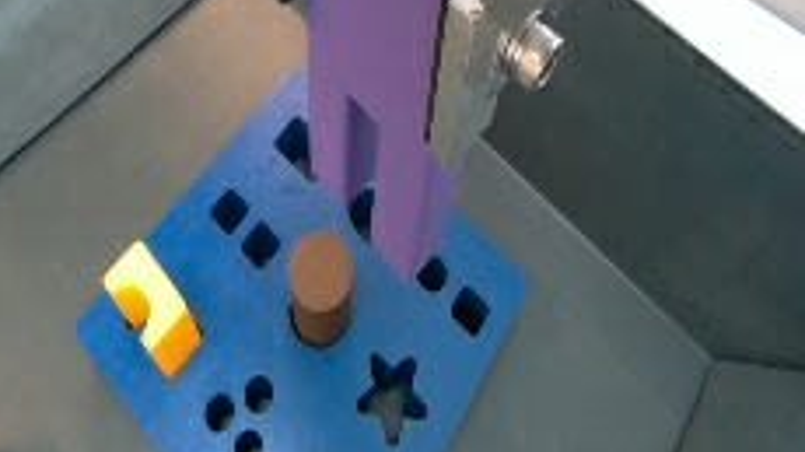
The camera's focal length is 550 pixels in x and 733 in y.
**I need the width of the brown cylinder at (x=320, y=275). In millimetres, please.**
Around 34 millimetres across.

